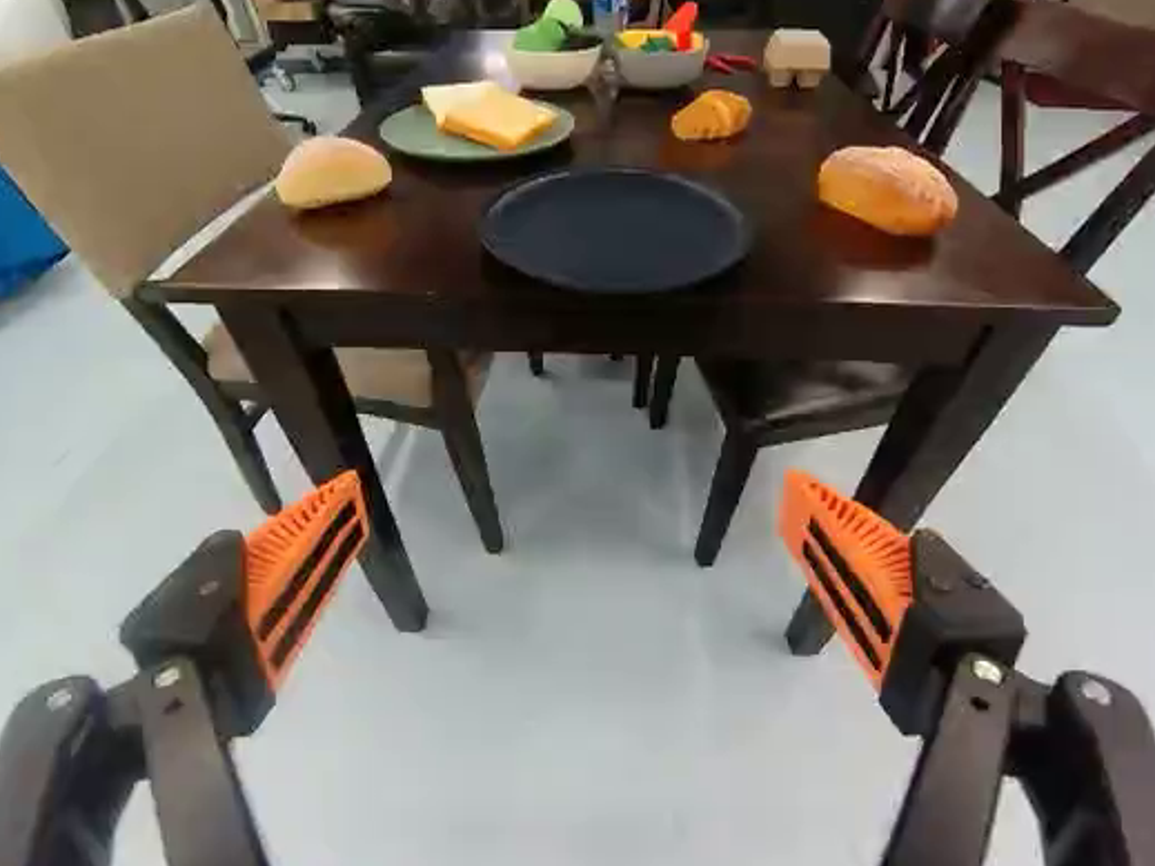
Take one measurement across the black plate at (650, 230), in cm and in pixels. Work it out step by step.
Real span ≈ 22.9 cm
Endpoints: (481, 230), (748, 230)
Apparent span = 748 − 481 = 267 px
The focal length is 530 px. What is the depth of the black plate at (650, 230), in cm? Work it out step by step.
Depth = focal length × real span / apparent span = 530 × 22.9 / 267 = 45.5 cm
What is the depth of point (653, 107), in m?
0.775
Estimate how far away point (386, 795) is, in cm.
72.2
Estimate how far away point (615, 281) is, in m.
0.406
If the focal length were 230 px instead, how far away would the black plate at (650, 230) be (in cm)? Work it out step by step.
Depth = focal length × real span / apparent span = 230 × 22.9 / 267 = 19.7 cm
